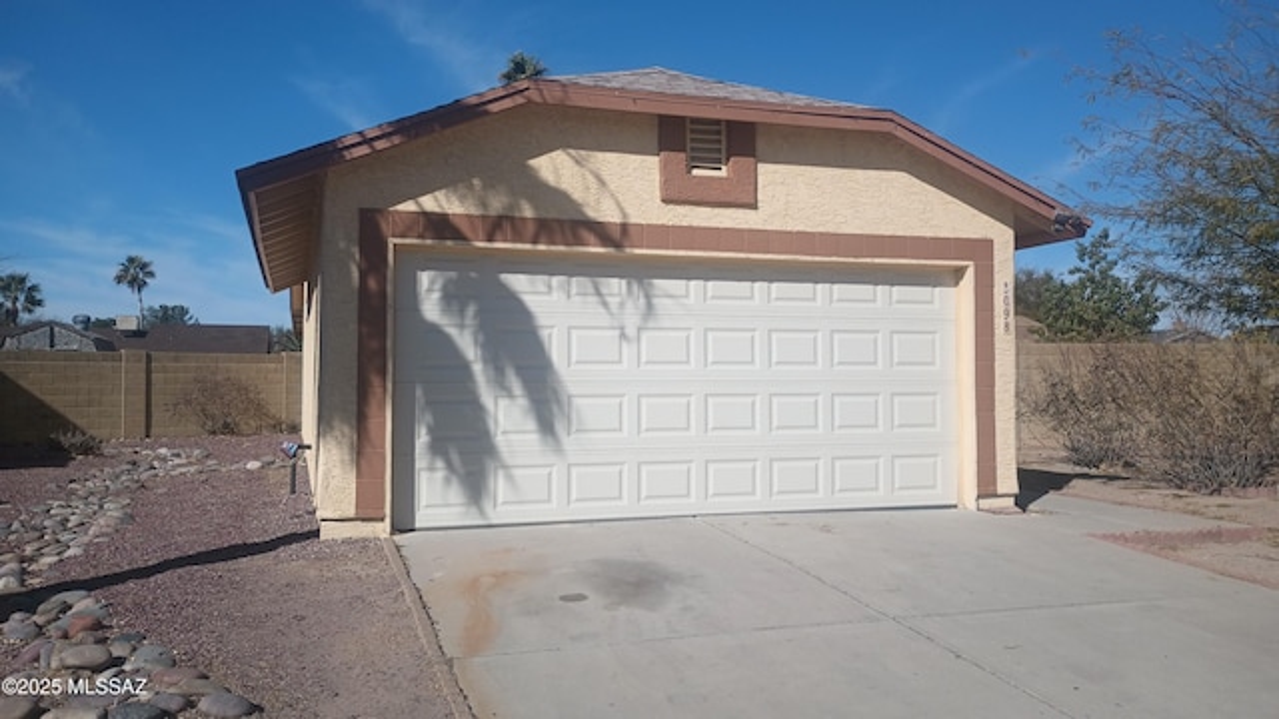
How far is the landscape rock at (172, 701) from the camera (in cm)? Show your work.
Edges: (150, 696), (188, 708)
Physical size ≈ 18.6 cm
Size in the image = √((188 − 150)² + (708 − 696)²) = 40 px
Focal length ≈ 960 px
Distance from the camera = focal length × physical size / size in the image = 960 × 18.6 / 40 = 446.4 cm
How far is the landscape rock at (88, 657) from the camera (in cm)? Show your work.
Edges: (56, 658), (113, 658)
Physical size ≈ 30.1 cm
Size in the image = 113 − 56 = 57 px
Distance from the camera = focal length × physical size / size in the image = 960 × 30.1 / 57 = 506.9 cm
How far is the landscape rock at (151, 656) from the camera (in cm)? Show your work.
Edges: (126, 661), (176, 661)
Physical size ≈ 26.5 cm
Size in the image = 176 − 126 = 50 px
Distance from the camera = focal length × physical size / size in the image = 960 × 26.5 / 50 = 508.8 cm
